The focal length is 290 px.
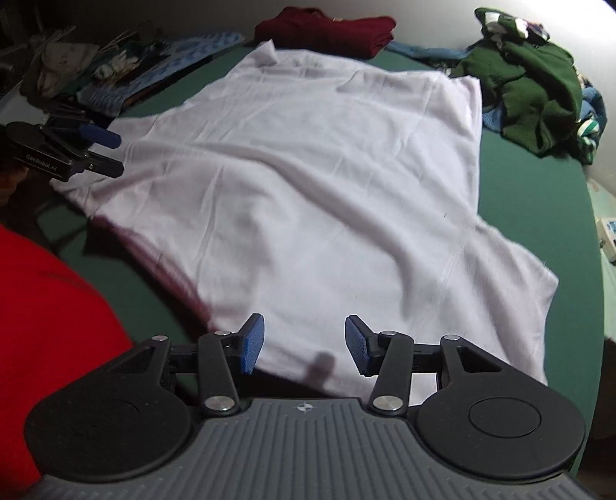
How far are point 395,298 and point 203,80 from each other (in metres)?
0.52

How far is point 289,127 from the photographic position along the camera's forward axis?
1.120 feet

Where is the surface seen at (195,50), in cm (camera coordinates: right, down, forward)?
(-31.4, -56.5, 61.2)

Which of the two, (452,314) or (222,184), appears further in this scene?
(222,184)

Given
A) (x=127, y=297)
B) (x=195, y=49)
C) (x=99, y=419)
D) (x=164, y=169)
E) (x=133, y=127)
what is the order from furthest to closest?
1. (x=195, y=49)
2. (x=133, y=127)
3. (x=164, y=169)
4. (x=127, y=297)
5. (x=99, y=419)

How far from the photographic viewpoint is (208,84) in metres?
0.44

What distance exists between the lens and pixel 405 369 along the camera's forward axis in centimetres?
7.1

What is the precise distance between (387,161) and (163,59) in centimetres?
73.4

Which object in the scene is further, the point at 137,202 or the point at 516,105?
the point at 516,105

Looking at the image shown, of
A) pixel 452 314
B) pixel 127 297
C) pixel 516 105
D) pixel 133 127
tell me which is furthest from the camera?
pixel 133 127

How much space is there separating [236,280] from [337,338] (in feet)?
0.28

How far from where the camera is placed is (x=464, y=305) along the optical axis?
0.679 feet

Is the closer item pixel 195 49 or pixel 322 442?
pixel 322 442

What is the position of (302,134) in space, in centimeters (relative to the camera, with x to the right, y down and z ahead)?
(-0.6, -14.3, 33.2)

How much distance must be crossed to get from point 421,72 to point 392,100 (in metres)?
0.08

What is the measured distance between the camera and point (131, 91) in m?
0.51

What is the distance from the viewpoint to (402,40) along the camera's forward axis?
0.55 meters

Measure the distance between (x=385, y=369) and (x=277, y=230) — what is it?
0.614ft

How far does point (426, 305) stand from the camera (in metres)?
0.21

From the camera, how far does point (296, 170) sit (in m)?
0.29

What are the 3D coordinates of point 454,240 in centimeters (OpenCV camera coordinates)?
(13.5, -1.0, 23.9)

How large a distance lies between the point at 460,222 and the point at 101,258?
0.37 meters

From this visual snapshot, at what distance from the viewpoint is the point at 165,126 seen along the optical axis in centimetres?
36.4
